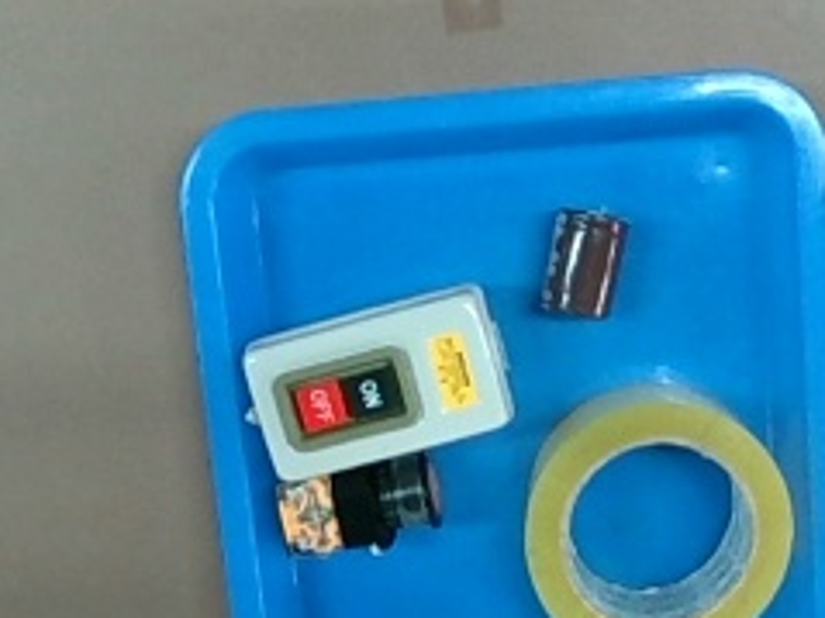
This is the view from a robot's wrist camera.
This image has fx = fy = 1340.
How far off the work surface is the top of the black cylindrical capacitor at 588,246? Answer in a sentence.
Its top is 2.7 centimeters up.
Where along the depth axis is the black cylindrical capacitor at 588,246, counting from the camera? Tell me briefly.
Approximately 54.7 centimeters.
